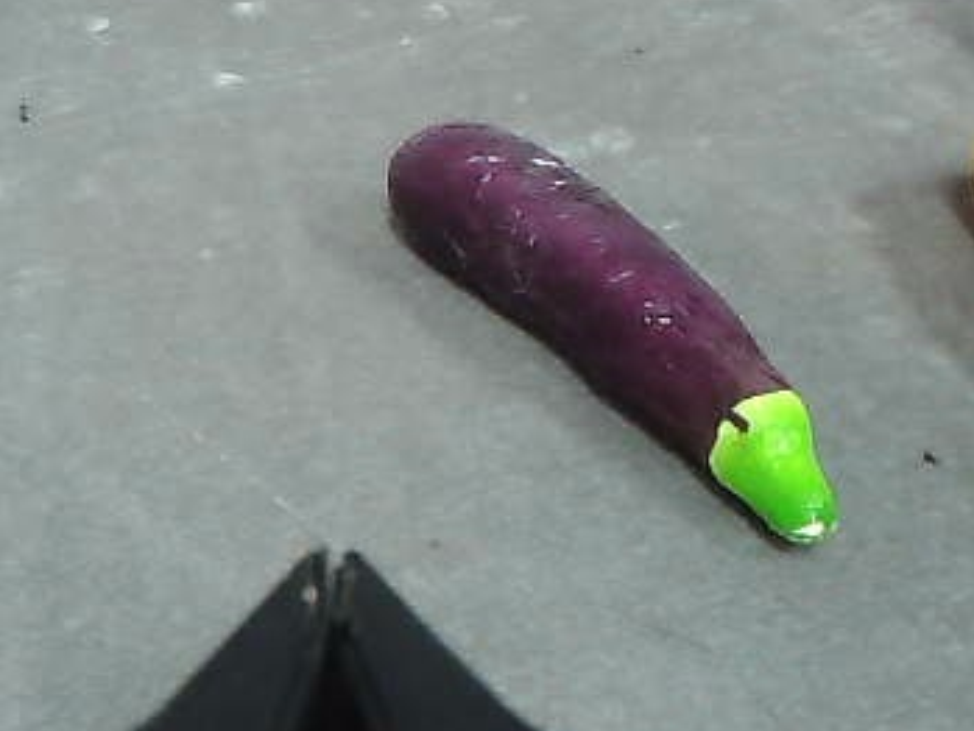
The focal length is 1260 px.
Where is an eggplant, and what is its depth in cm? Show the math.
Location: (604, 319)
Edge pixels: (584, 380), (680, 257)
Apparent size = √((680 - 584)² + (380 - 257)²) = 156 px
Actual size ≈ 3.9 cm
Distance from the camera = focal length · actual size / apparent size = 1260 · 3.9 / 156 = 31.5 cm
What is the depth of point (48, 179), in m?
0.425
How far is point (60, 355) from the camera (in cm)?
34.3
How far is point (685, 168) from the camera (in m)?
0.412
